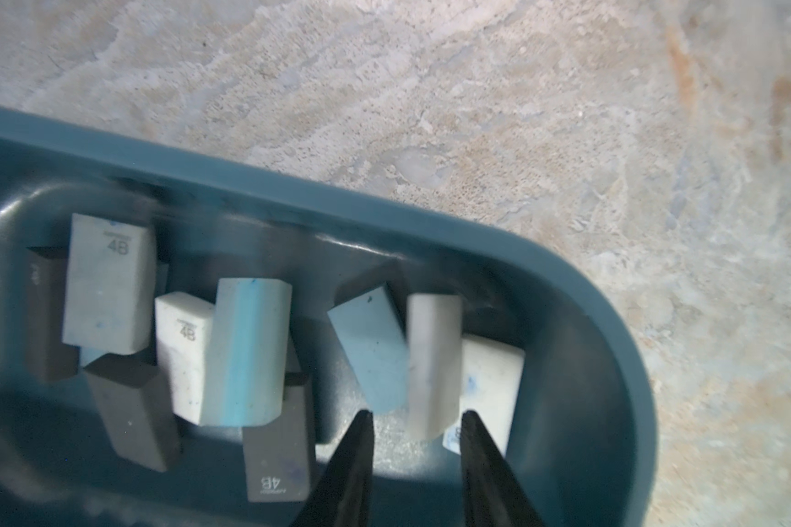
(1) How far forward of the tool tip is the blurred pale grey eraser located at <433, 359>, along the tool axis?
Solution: Still 1.7 cm.
